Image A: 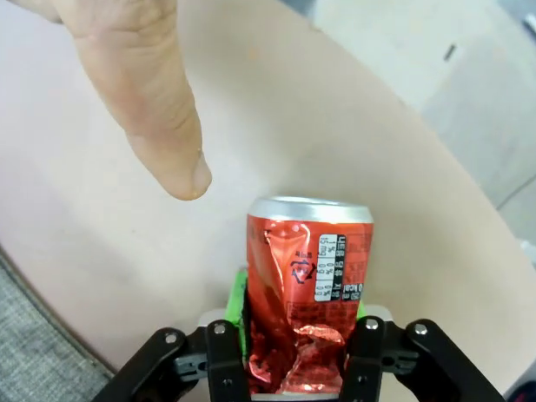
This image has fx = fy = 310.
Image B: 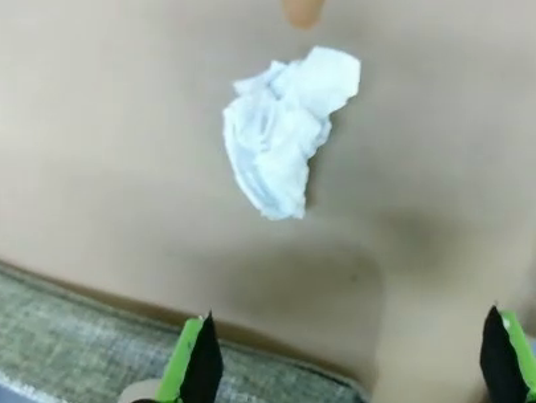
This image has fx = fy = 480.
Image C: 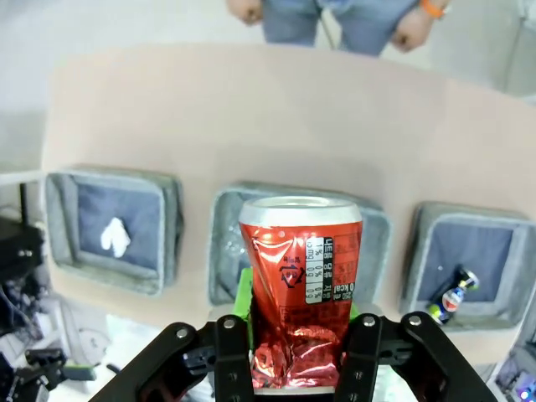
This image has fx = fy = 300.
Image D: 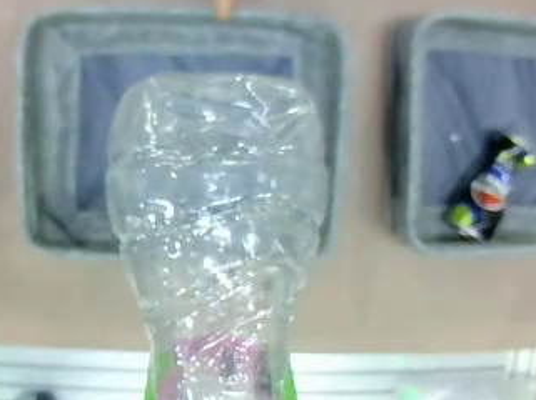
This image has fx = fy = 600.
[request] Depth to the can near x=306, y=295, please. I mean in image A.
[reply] 99 millimeters
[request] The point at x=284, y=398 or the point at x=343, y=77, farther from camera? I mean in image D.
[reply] the point at x=343, y=77
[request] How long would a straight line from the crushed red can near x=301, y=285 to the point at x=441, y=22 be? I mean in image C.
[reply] 1660 millimeters
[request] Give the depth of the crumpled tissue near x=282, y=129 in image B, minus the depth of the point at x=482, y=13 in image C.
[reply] -915 millimeters
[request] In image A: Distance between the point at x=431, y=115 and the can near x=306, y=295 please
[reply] 115 millimeters
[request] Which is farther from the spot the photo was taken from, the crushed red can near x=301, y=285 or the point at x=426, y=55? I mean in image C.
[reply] the point at x=426, y=55
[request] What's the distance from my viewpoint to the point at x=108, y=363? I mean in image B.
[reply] 189 millimeters
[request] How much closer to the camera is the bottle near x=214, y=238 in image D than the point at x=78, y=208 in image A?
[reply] 51 millimeters
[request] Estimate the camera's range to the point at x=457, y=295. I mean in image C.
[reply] 480 millimeters
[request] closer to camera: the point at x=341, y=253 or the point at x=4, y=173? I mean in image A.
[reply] the point at x=341, y=253
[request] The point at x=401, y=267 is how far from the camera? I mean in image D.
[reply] 646 millimeters
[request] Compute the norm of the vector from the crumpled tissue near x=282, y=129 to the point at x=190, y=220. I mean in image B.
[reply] 73 millimeters
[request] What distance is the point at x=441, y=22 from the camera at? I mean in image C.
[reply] 1147 millimeters
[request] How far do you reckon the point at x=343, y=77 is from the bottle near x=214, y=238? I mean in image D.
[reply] 438 millimeters
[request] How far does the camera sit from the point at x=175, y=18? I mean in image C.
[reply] 1319 millimeters
